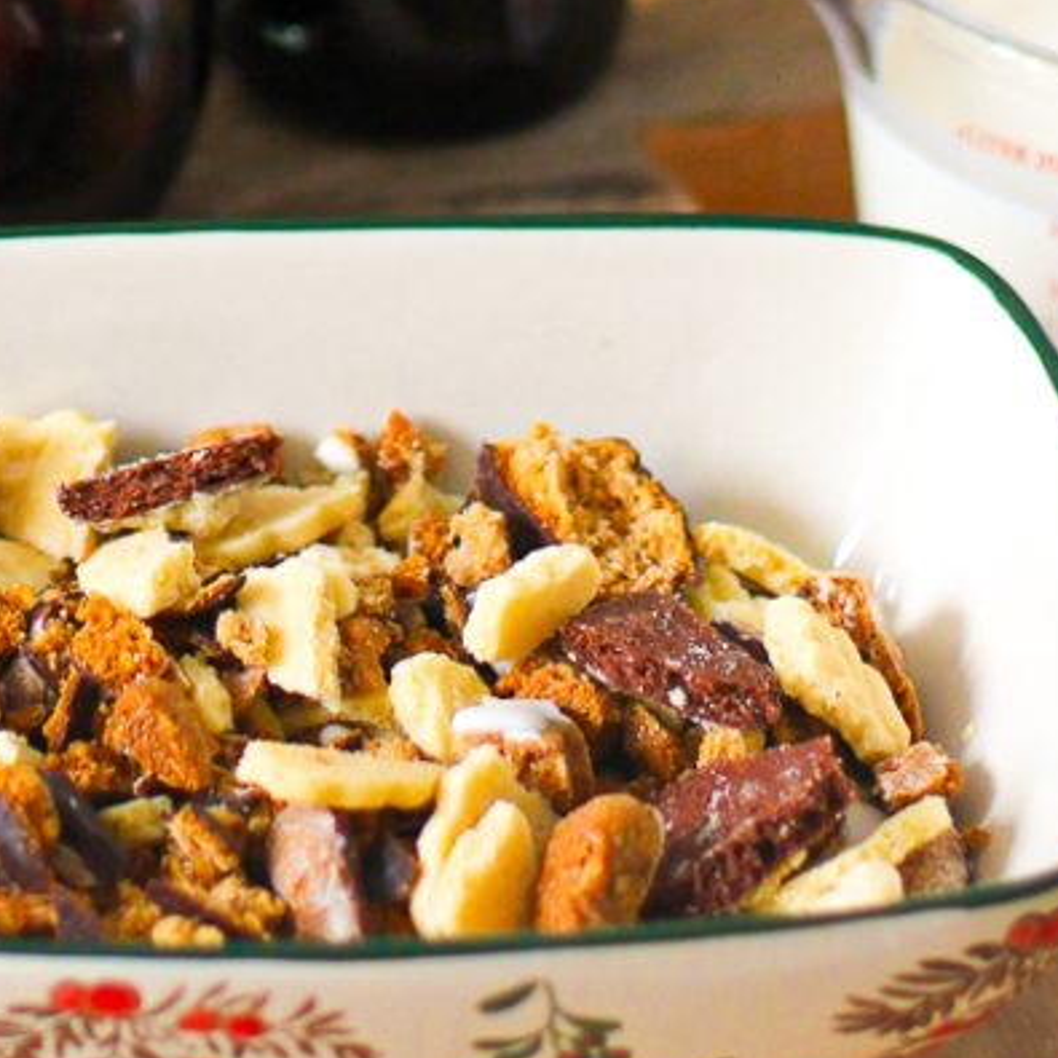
longest extent of the chocolate chunk seen at x=673, y=660	3 centimetres
viewer distance to the chocolate chunk seen at x=673, y=660	71 centimetres
